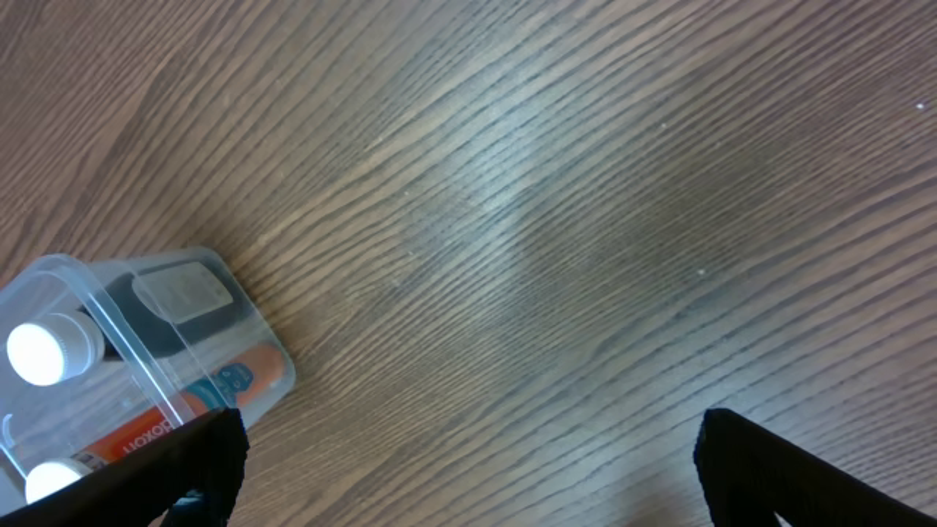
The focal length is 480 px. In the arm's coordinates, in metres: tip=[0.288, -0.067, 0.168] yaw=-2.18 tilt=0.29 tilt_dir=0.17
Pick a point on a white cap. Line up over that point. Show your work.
White cap: pixel (56, 343)
Spot straight below the gripper: (531, 256)
Error right in the image ≈ -0.197 m
Error up in the image ≈ -0.027 m
Image right, in the arm's axes = (cos(yaw), sin(yaw)) = (cos(-2.18), sin(-2.18)) = (-0.572, -0.820)
Image up, in the arm's axes = (-sin(yaw), cos(yaw)) = (0.820, -0.572)
Move = error right · image right + error up · image up = -0.197 · (-0.572, -0.820) + (-0.027) · (0.820, -0.572) = (0.091, 0.177) m
Goal = tip + move = (0.288, -0.067) + (0.091, 0.177) = (0.379, 0.110) m
Distance to move = √(0.091² + 0.177²) = 0.199 m
Already lined up (within 0.02 m)? 0.199 ≥ 0.02, so no
